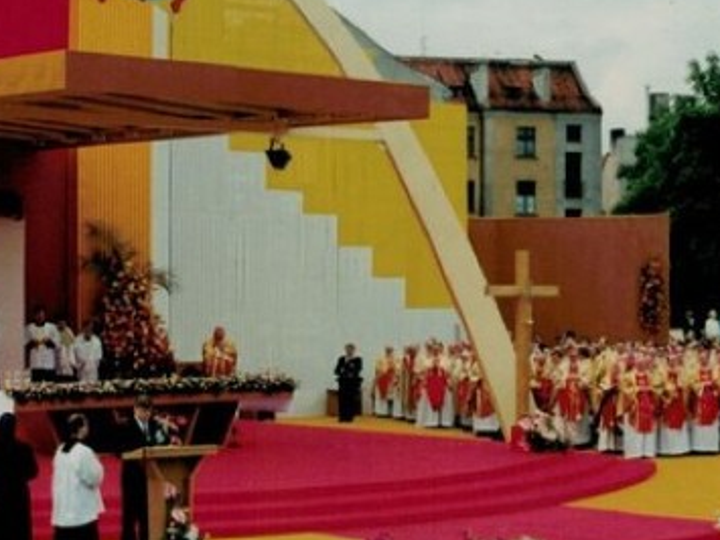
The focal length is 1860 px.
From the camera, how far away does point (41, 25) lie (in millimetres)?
28368

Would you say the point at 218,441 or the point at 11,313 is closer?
the point at 218,441

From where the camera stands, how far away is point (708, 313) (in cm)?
4856

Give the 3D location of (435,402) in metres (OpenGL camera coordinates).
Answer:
(1.16, -2.04, -28.51)

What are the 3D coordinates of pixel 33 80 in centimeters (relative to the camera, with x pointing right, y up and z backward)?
(-331, 192, -1916)

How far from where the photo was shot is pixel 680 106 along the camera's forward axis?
167ft

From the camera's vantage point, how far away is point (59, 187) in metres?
29.1

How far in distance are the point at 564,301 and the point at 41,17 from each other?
43.1ft

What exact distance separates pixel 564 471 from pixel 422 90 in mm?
4884

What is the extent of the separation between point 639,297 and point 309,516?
61.2 ft

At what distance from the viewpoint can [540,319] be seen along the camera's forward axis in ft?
122

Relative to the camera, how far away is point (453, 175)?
35.3 m

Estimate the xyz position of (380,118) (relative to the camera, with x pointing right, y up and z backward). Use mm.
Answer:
(241, 1760, -21720)

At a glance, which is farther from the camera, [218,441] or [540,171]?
[540,171]

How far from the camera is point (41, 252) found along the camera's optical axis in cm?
2882

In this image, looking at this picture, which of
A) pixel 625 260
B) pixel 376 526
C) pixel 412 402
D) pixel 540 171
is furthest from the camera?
pixel 540 171

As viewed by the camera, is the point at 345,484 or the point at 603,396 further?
the point at 603,396

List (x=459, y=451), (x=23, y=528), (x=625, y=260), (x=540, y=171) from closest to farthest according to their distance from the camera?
1. (x=23, y=528)
2. (x=459, y=451)
3. (x=625, y=260)
4. (x=540, y=171)

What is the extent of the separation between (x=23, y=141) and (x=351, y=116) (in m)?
7.40

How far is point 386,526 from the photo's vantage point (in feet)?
62.3

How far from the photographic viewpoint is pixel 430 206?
24487mm

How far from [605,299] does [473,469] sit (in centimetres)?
1584

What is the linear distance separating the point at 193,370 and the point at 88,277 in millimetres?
3387
